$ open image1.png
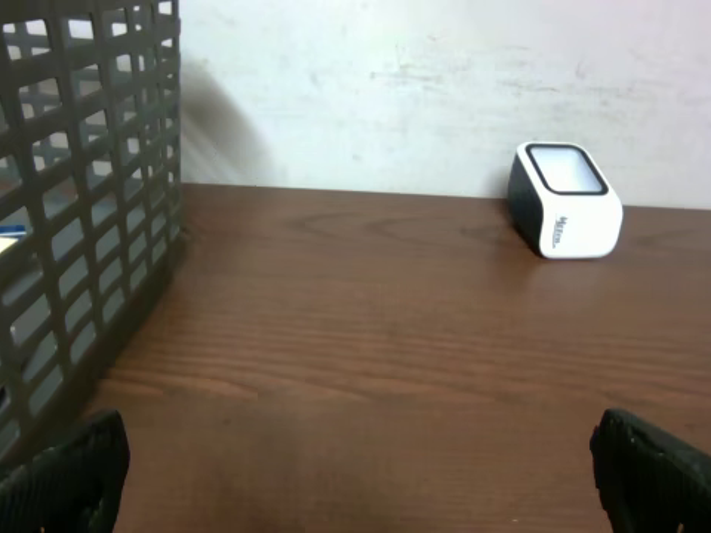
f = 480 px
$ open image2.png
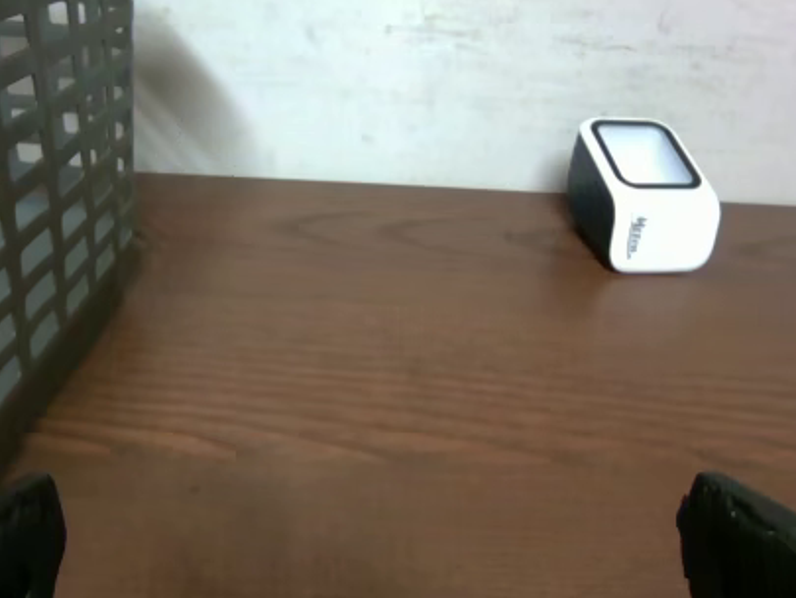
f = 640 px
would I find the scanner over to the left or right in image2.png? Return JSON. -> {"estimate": "right"}
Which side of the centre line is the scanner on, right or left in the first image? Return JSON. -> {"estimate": "right"}
